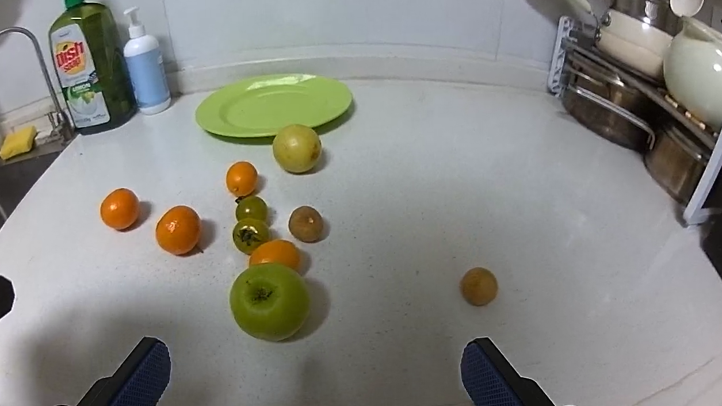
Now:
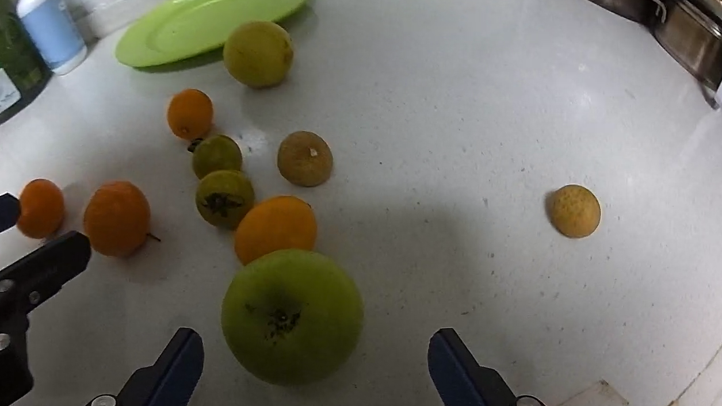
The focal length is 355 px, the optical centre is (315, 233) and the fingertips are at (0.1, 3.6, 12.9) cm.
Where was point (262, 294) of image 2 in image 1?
[255, 280]
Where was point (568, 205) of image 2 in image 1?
[470, 279]
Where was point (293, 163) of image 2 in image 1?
[296, 224]
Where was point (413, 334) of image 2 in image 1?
[341, 337]
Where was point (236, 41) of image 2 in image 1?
[283, 136]
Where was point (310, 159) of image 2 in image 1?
[307, 223]
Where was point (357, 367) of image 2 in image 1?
[300, 348]
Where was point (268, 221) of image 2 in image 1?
[272, 250]
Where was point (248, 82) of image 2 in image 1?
[285, 167]
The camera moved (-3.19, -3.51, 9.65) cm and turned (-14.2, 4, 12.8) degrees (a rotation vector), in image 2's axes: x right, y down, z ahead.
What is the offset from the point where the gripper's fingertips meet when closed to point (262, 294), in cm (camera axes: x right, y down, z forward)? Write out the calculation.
Match in image 1: (255, 280)
Lens distortion: small
Without the rotation = (255, 280) rotated by (14.2, -4, -12.8) degrees = (232, 207)
Disparity in y = 207 - 294 = -87 px
Pixels from centre = 207 - 233 = -26 px
Depth = (focal length × move down - pixels from centre × move ahead) / disparity = (355 × (-3.51) - (-26) × 9.65) / (-87) = (-1246.05 - (-250.9)) / (-87) = -995.15 / (-87) = 11.4 cm
Right of the camera = (x - centre x) × depth / focal length = (262 - 315) × 11.4 / 355 = -1.7 cm
Down from the camera = (y - centre y) × depth / focal length = (294 - 233) × 11.4 / 355 = 2.0 cm
From the fingertips = (right, down, depth) - fingertips = (-1.7, 2.0, 11.4) - (0.1, 3.6, 12.9) = (-1.8, -1.6, -1.5) cm
Between the fingers? no
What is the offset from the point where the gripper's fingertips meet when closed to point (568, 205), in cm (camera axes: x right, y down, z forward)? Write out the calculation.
Match in image 1: (470, 279)
Lens distortion: too large to triangulate
Estimated depth ≈ 14.0 cm
Right of the camera ≈ 12.3 cm
Down from the camera ≈ -1.4 cm
From the fingertips = (right, down, depth) - fingertips = (12.3, -1.4, 14.0) - (0.1, 3.6, 12.9) = (12.2, -5.0, 1.1) cm
Between the fingers? no
